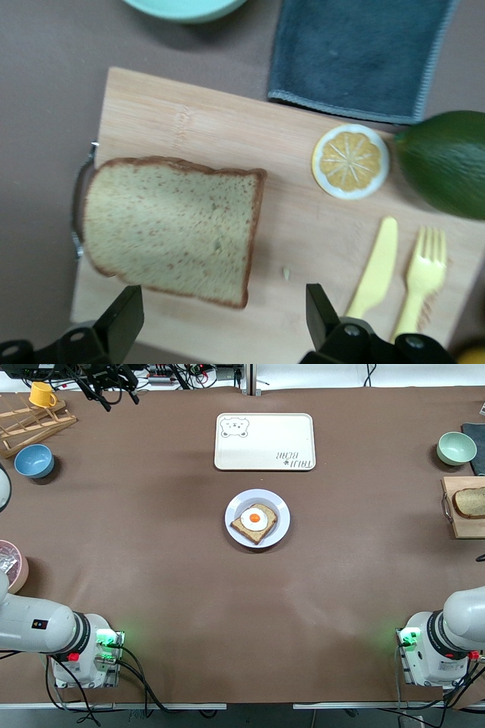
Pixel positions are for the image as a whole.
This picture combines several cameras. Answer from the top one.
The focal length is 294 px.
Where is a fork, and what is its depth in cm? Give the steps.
Pixel: (422, 276)
Opposite edges: (405, 284), (438, 291)
Size in the image = √((438 − 405)² + (291 − 284)²) = 34 px
Physical size ≈ 2.9 cm
Depth = focal length × physical size / size in the image = 294 × 2.9 / 34 = 25.1 cm
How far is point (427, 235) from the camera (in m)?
0.232
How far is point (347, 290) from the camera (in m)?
0.247
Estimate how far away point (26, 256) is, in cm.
27.9
